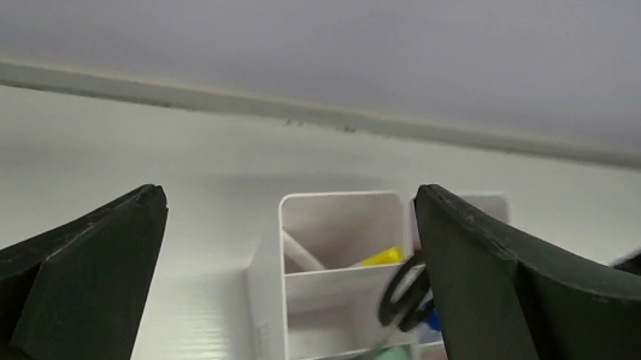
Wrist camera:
the white organizer seen at 316,322 left or right of hand = right
the white organizer seen at 316,322 distance along gripper axis = 54 millimeters
